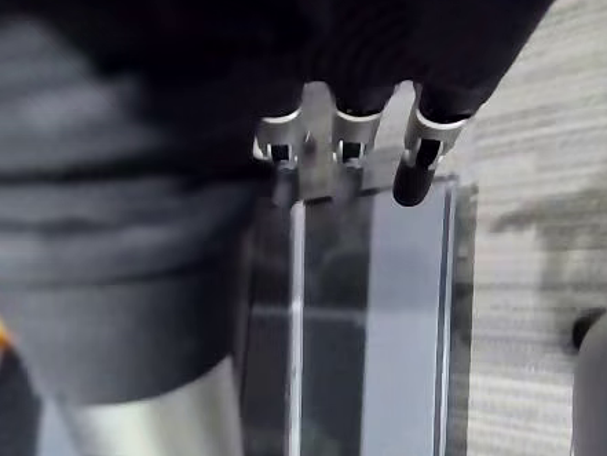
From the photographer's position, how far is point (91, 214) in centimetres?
5.3

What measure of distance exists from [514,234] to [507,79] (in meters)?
0.229

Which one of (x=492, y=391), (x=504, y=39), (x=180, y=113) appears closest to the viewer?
(x=180, y=113)

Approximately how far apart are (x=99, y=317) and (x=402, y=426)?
1.951 feet

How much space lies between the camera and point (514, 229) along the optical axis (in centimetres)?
59.7

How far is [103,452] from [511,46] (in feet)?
0.339

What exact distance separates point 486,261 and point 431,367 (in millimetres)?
170

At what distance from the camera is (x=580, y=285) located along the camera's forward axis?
1.785 feet

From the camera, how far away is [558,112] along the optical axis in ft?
1.983

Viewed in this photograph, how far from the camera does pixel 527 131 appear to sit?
618mm

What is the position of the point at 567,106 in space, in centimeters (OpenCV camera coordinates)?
(35.0, -15.8, 60.0)

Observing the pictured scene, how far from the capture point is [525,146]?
614 millimetres

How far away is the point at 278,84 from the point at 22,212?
0.038 meters

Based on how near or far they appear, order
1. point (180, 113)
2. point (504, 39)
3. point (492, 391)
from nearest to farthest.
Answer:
point (180, 113) → point (504, 39) → point (492, 391)

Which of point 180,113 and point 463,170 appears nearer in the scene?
point 180,113

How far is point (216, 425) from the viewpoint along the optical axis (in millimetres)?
71

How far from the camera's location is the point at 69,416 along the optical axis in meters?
0.065

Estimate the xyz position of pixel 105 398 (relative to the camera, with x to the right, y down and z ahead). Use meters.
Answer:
(-0.032, 0.028, 0.064)

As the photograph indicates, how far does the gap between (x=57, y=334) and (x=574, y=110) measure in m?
0.686

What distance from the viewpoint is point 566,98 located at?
604 mm

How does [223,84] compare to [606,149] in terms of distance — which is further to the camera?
[606,149]

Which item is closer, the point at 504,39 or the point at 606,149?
the point at 504,39

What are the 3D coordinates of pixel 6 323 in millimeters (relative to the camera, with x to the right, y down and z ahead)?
(-45, 14, 59)
